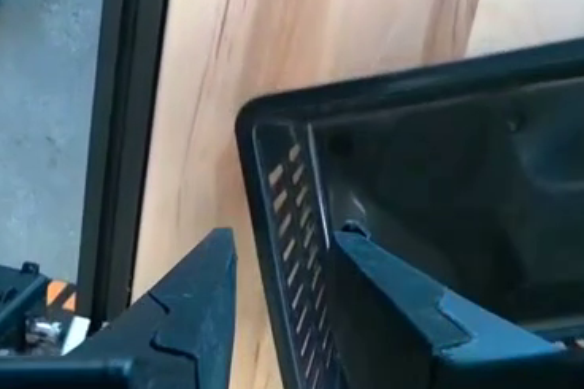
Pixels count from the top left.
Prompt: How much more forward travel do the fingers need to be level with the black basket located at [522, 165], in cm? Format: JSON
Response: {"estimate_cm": 6.1}

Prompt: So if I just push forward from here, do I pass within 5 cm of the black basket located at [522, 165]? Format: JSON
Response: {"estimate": false}

